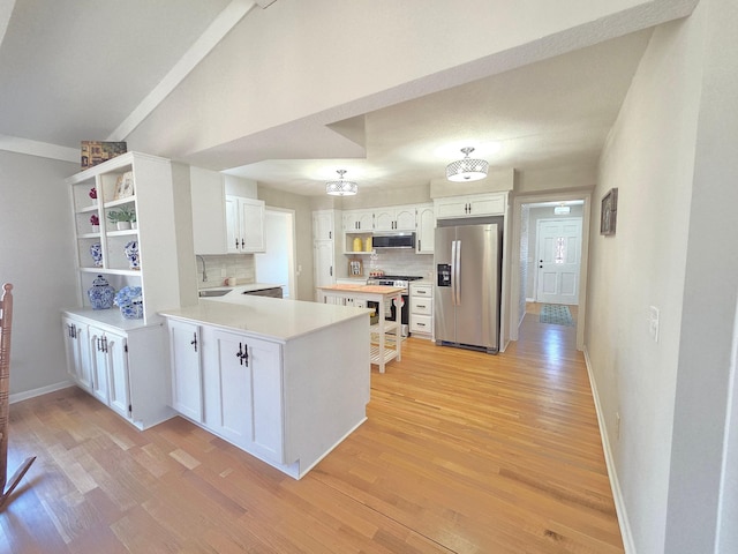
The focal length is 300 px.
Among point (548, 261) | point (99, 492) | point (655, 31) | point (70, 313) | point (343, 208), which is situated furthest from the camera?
point (548, 261)

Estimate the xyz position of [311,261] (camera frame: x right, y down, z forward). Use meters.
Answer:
(-1.07, -0.29, 5.66)

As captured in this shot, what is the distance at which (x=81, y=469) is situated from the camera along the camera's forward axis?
1.93 metres

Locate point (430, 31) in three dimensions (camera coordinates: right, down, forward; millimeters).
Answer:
(251, -998, 1236)

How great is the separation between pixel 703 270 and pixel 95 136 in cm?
437

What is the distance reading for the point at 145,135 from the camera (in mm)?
2602

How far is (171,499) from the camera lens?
1702 mm

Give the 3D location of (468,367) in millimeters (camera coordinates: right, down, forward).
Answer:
(1170, 1062, 3561)

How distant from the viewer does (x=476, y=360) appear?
378 centimetres

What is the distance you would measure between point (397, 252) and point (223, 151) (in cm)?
353

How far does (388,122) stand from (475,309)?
2622 mm

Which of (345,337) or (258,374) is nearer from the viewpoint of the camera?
(258,374)

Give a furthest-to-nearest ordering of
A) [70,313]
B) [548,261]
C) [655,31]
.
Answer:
[548,261] > [70,313] > [655,31]

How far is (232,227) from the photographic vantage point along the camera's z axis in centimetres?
396

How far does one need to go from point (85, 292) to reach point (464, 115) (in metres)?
4.02

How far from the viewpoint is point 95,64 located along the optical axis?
2115 mm

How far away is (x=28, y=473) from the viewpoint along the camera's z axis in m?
1.90

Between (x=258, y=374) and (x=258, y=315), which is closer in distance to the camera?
(x=258, y=374)

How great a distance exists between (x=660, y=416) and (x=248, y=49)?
272cm

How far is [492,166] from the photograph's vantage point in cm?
384

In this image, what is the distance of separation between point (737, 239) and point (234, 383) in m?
2.36

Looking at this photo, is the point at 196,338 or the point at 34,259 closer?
the point at 196,338

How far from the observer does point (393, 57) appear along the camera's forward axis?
52.4 inches
